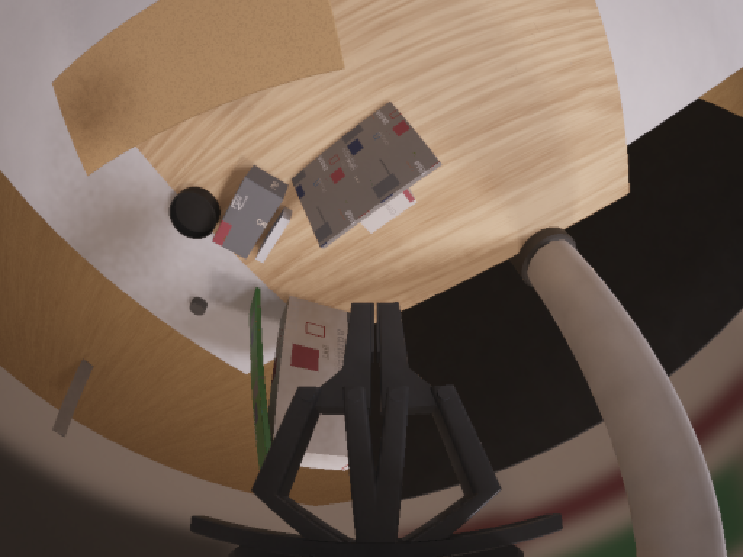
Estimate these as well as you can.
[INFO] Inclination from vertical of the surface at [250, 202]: 90°
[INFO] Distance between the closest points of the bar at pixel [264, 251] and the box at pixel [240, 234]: 0.4 inches
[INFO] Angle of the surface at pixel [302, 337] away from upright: 0°
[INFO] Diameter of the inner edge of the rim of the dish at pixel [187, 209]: 2.1 inches
